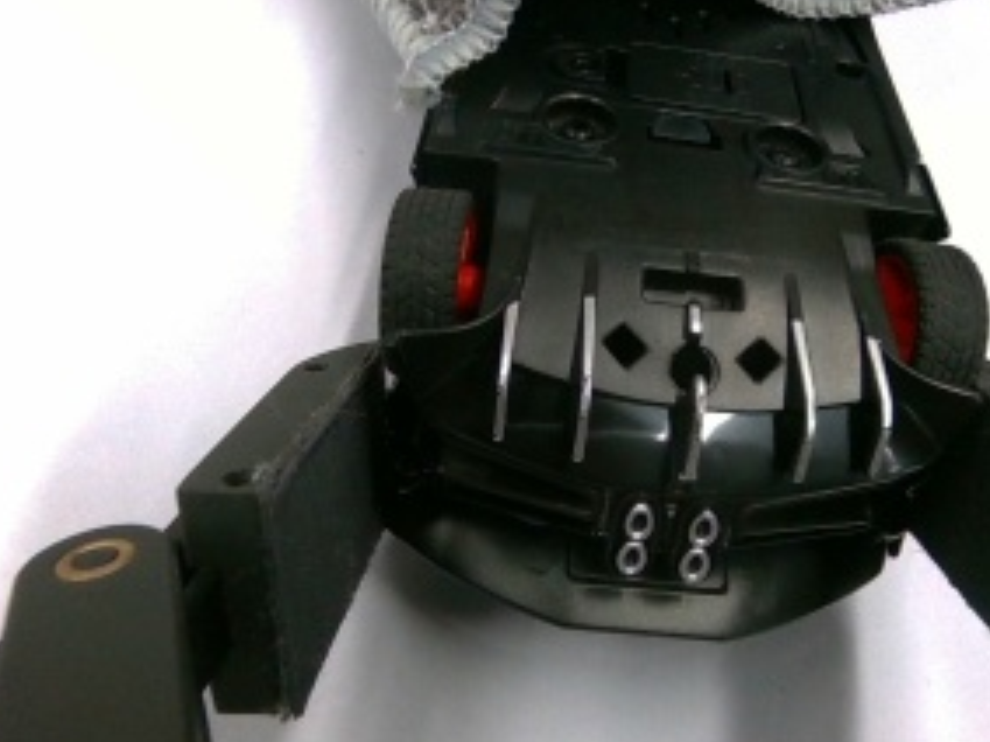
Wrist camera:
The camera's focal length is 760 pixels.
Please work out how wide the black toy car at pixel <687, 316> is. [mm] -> roughly 63 mm
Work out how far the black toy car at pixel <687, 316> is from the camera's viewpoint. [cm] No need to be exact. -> Roughly 8 cm from the viewpoint.
